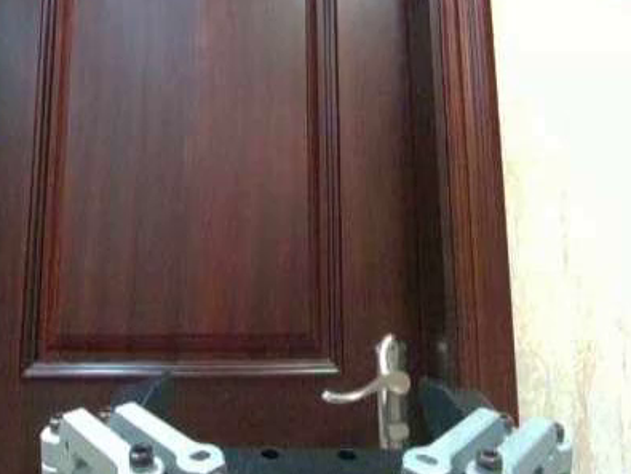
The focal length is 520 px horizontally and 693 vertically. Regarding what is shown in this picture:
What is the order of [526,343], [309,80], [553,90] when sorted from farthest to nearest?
[309,80], [553,90], [526,343]

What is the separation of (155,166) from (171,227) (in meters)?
0.073

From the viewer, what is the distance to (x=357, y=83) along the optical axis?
31.15 inches

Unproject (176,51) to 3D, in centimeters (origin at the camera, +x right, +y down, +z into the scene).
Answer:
(-21.1, -21.4, 77.2)

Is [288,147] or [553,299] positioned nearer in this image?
[553,299]

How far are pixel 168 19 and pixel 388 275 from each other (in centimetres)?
44.4

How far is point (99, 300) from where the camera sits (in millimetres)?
709

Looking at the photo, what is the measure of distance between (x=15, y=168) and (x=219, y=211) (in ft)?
0.998

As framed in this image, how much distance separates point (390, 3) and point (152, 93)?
1.253 feet

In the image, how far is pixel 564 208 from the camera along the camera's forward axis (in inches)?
27.48

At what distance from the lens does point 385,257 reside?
0.760 metres

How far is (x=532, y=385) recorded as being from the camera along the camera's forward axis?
66.4 cm

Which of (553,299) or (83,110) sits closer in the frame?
(553,299)

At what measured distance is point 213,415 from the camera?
0.706m

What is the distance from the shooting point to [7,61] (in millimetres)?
740

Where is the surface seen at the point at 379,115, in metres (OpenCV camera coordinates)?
(0.097, -0.139, 0.787)

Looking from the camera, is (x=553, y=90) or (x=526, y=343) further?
(x=553, y=90)

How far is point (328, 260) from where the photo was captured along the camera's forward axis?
0.753 metres

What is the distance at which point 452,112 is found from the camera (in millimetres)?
691

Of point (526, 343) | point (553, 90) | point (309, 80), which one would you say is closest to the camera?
point (526, 343)

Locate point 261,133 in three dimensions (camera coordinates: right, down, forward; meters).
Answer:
(-0.080, -0.118, 0.769)

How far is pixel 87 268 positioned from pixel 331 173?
0.368 m

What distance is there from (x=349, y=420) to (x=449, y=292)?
0.191m
